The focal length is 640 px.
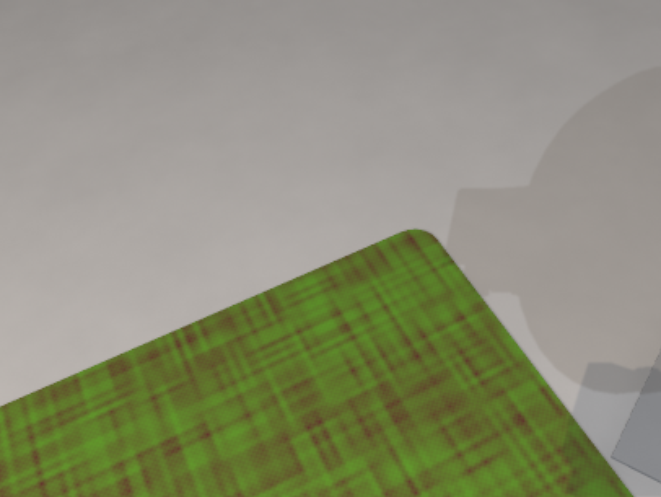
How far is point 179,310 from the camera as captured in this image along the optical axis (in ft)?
1.13

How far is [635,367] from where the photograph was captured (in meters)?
0.29

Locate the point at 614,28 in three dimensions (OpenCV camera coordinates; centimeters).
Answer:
(20.4, -15.6, 45.9)

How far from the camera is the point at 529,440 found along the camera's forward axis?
270mm

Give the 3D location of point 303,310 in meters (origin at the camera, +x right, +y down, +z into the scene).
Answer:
(-0.013, 0.033, 0.332)

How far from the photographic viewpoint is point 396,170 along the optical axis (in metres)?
0.39

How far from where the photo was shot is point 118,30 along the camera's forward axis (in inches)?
20.61

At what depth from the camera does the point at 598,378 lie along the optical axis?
28.6 cm

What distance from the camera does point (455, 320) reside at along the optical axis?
1.038ft

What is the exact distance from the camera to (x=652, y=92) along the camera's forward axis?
0.41m

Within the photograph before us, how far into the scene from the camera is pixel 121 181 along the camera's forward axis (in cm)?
41.4

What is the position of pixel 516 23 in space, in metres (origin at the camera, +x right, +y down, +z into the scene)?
(0.137, -0.161, 0.475)
